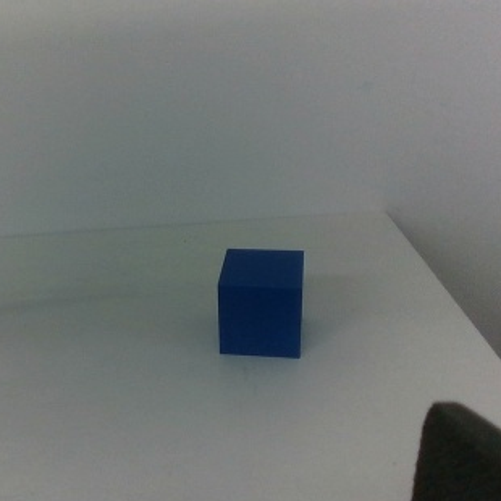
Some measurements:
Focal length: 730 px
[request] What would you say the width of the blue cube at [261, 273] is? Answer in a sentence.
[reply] For the blue cube at [261, 273], the width is 50 mm.
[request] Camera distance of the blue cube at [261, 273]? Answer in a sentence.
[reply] Seen from the camera, the blue cube at [261, 273] lies at a depth of 451 mm.
